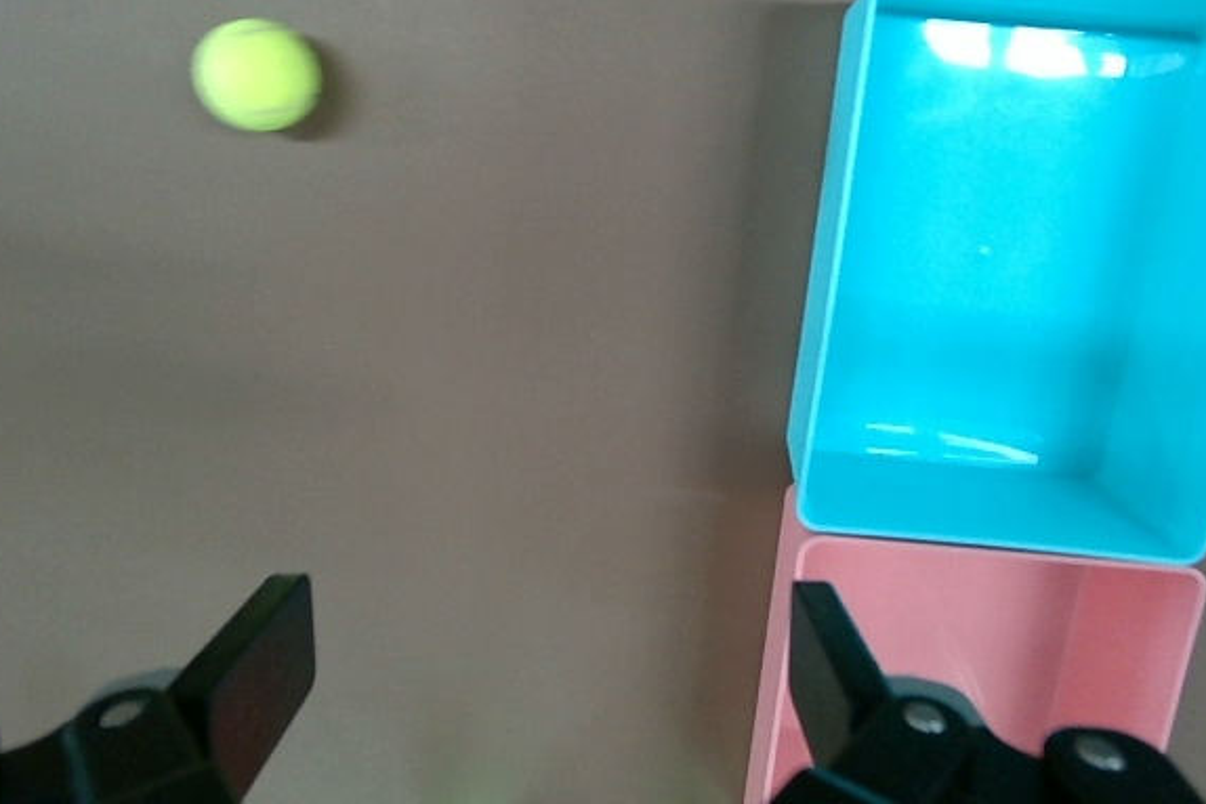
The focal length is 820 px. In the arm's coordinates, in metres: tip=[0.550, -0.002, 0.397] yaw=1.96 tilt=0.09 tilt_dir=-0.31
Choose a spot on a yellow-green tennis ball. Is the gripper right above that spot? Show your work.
Yellow-green tennis ball: at (255, 70)
Going straight down, the gripper lands at: (625, 283)
Error right in the picture ~ -0.218 m
Error up in the picture ~ 0.138 m
Picture right, in the arm's axes = (cos(yaw), sin(yaw)) = (cos(1.96), sin(1.96)) = (-0.379, 0.925)
Picture up, in the arm's axes = (-sin(yaw), cos(yaw)) = (-0.925, -0.379)
Move = error right * picture right + error up * picture up = -0.218 * (-0.379, 0.925) + 0.138 * (-0.925, -0.379) = (-0.045, -0.254) m
New position = tip + move = (0.550, -0.002) + (-0.045, -0.254) = (0.505, -0.256) m
Distance to move = sqrt((-0.045)**2 + (-0.254)**2) = 0.258 m
Lined up (within 0.02 m)? 0.258 >= 0.02, so no
